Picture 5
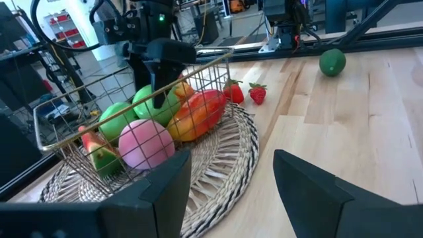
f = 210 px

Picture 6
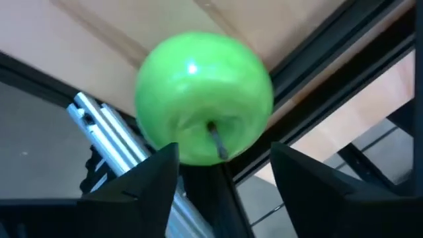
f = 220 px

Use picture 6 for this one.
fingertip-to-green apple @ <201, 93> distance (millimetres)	37
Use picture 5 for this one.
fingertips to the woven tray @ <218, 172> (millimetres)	189
